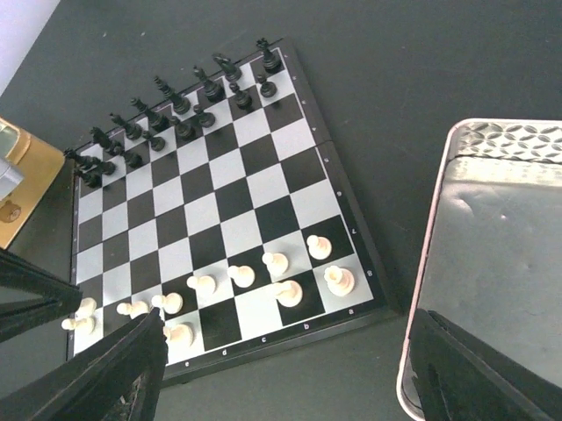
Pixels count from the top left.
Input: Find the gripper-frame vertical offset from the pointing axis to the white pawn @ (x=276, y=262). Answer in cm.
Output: down by 6.7cm
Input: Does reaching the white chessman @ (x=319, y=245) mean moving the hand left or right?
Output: right
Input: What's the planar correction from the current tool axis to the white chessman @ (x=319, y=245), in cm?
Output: right by 2.3cm, then down by 4.9cm
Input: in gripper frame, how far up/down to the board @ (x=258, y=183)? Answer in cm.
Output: down by 3.2cm
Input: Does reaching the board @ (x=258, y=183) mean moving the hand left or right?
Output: left
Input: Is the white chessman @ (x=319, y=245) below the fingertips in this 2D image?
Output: no
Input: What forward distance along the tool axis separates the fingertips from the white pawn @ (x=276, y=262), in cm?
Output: 13.2cm
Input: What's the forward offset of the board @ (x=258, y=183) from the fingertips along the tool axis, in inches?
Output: 7.7in
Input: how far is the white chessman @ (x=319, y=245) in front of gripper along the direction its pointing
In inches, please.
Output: 5.0in
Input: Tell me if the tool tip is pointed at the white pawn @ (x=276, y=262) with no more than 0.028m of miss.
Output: no
